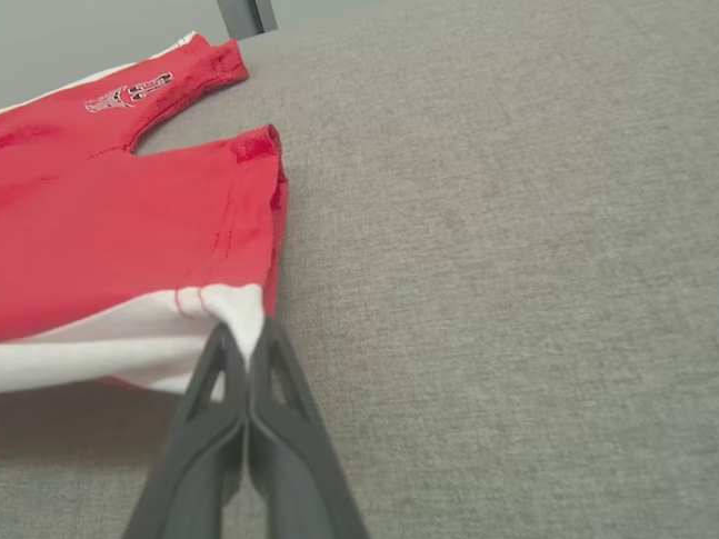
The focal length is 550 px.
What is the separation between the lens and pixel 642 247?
175 mm

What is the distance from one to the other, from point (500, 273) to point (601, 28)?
15.7cm

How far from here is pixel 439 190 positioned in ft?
0.675

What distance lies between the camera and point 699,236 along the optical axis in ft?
0.575

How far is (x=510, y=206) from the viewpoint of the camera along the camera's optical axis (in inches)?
7.65

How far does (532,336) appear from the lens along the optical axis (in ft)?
0.527

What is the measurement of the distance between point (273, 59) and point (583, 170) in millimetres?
201

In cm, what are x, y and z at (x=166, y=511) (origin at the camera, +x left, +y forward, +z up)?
(2.2, 6.0, -2.9)

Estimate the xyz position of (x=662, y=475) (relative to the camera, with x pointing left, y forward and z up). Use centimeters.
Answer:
(-6.5, 13.3, -4.5)

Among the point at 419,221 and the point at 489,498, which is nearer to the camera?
the point at 489,498

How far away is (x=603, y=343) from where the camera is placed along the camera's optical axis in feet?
0.513

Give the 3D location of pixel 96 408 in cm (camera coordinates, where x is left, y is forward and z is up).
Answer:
(8.5, 16.4, -4.5)

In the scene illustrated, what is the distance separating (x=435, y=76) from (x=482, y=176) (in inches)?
3.21

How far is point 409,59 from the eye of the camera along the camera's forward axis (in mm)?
286

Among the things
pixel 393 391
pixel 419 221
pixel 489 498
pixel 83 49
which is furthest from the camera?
pixel 83 49

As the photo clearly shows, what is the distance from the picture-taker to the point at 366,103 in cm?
26.0

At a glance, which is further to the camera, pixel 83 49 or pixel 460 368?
pixel 83 49

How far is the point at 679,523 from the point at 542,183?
11.0 centimetres

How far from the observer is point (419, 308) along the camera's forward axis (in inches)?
6.77

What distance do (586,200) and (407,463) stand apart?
0.340 feet

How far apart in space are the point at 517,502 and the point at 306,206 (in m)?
0.125

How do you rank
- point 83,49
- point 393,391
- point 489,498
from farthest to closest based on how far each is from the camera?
point 83,49 → point 393,391 → point 489,498
